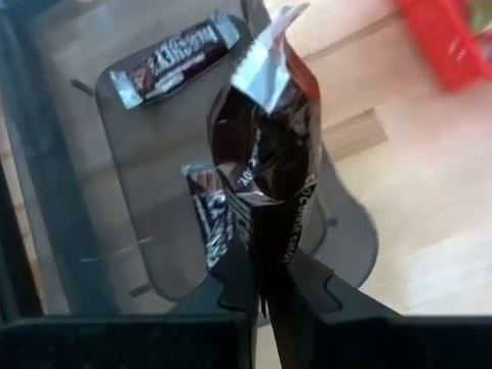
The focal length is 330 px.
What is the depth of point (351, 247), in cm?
19.7
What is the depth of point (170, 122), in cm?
22.7
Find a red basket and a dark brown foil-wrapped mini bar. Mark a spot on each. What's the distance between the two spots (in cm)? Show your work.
Red basket: pixel (435, 16), depth ≈ 17.4 cm
Dark brown foil-wrapped mini bar: pixel (191, 51), depth ≈ 21.8 cm
Gap in the image plane ≈ 13.4 cm
Depth gap = 21.8 - 17.4 = 4.4 cm
Distance = √(gap in the image plane² + depth gap²) = √(13.4² + 4.4²) = 14.1 cm
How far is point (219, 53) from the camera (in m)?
0.218
